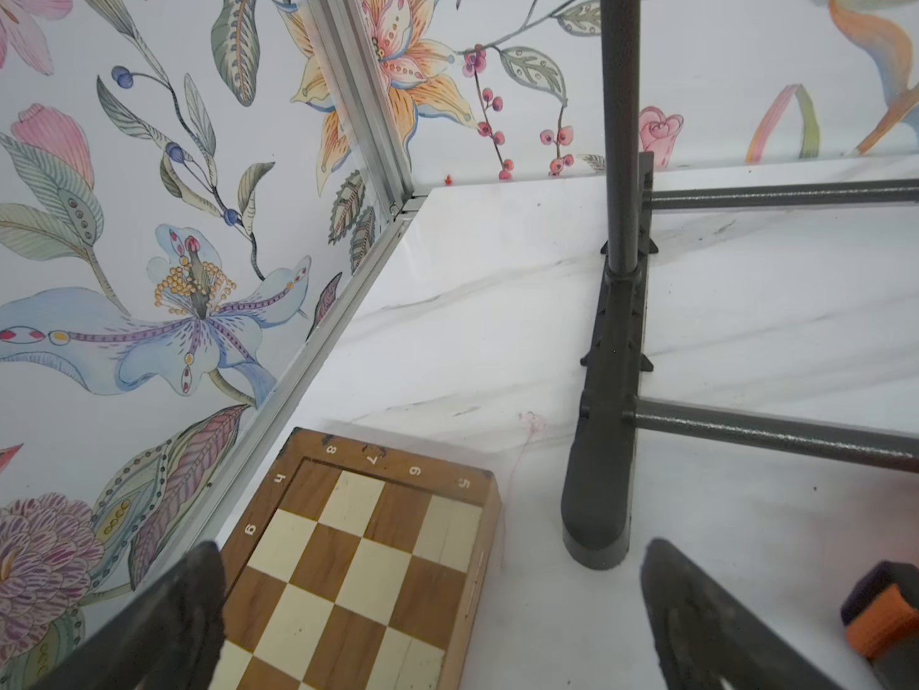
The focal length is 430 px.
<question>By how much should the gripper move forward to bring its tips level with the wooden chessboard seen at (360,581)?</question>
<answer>That'd be 2.0 inches.</answer>
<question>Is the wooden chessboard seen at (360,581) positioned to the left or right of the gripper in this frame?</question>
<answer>Confirmed: left.</answer>
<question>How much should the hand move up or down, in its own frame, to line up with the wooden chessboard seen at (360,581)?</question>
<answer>Shift 3.1 inches down.</answer>
